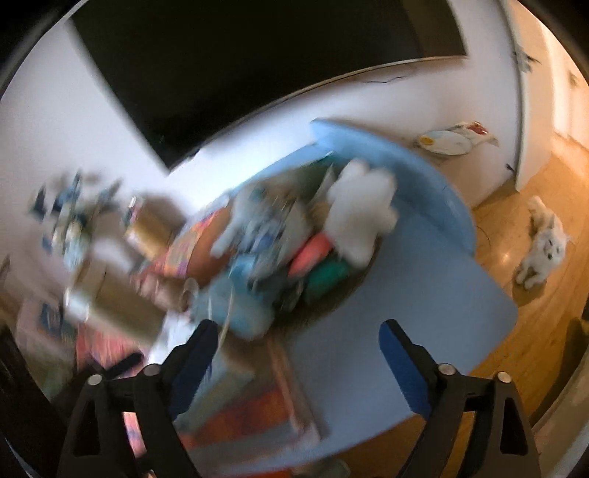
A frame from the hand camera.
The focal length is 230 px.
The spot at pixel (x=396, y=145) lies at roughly 271 mm from the camera.
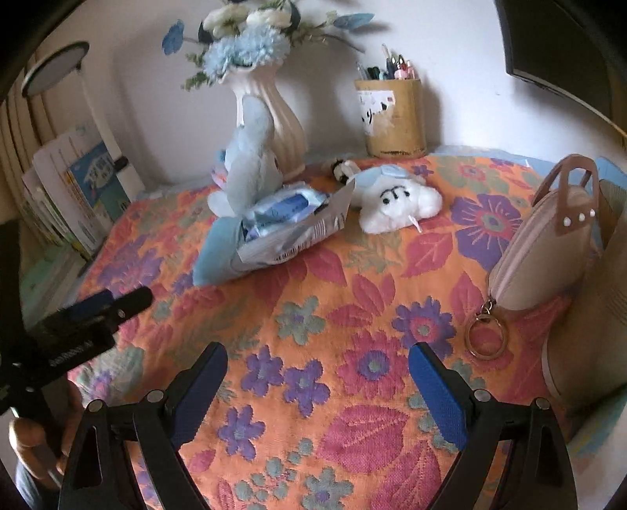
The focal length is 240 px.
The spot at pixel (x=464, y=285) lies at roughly 149 mm from the camera.
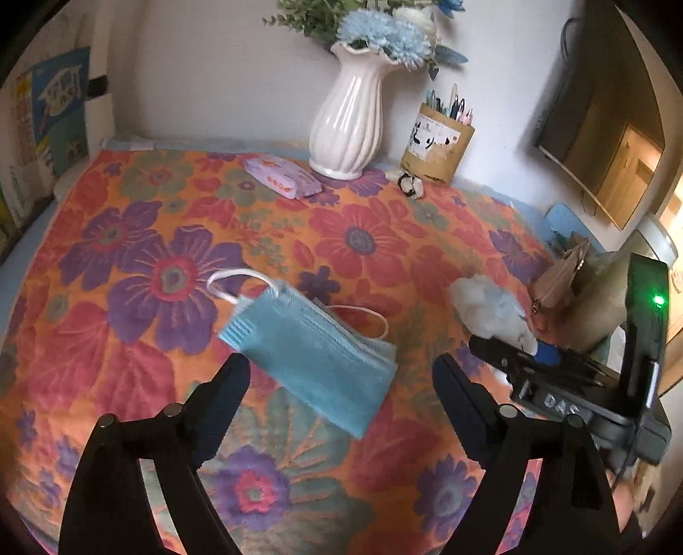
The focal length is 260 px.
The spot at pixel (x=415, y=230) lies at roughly 282 mm from the camera.
